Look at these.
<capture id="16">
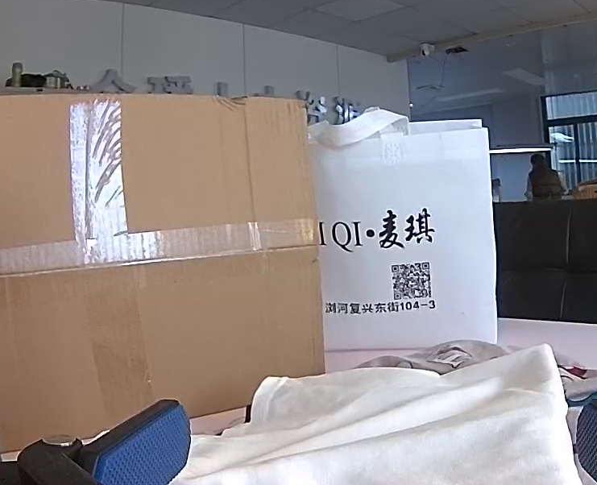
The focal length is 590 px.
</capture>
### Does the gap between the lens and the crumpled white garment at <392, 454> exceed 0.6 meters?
nope

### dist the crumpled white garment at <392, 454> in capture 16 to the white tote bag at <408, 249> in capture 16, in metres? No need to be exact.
0.40

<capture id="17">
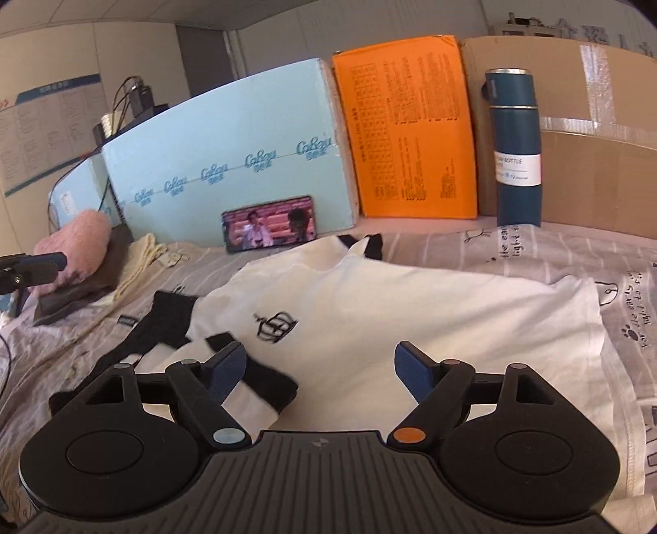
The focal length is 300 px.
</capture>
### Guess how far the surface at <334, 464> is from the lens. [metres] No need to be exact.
0.05

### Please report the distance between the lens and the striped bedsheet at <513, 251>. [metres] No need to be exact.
0.31

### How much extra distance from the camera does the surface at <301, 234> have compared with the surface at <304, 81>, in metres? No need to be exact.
0.09

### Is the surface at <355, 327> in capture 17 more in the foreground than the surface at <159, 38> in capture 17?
yep

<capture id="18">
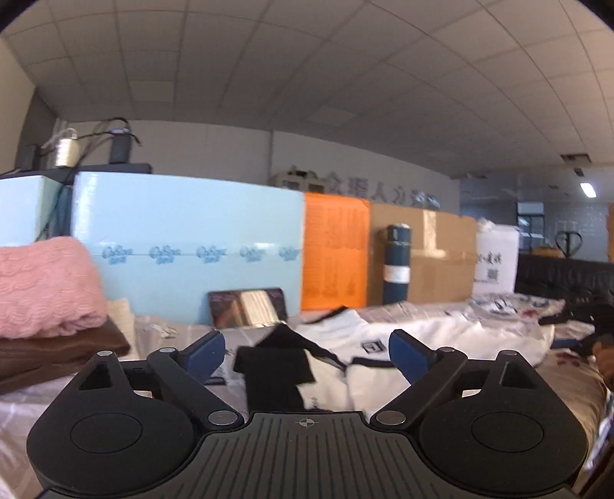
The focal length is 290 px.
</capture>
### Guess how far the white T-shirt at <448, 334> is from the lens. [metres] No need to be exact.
0.45

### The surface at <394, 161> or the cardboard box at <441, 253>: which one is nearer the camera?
cardboard box at <441, 253>

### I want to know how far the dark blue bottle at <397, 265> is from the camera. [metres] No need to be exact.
0.69

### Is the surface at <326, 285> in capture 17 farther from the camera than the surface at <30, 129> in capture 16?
nope

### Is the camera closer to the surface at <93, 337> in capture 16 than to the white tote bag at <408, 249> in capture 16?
yep

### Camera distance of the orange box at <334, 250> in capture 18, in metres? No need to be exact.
0.71

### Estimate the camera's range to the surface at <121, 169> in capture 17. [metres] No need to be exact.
0.50

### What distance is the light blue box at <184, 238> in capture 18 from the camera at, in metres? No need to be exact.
0.47

